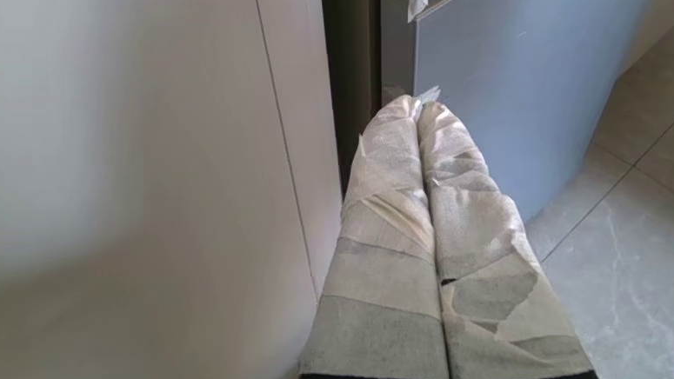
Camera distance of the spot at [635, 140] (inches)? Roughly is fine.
That's 56 inches.

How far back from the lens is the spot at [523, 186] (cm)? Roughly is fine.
About 104 centimeters.

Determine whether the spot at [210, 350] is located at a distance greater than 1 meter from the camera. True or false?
false

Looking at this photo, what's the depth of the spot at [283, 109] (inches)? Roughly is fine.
The camera is 22 inches from the spot at [283, 109].

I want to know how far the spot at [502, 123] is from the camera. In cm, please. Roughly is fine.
Its depth is about 77 centimeters.

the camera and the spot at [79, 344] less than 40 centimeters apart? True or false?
false

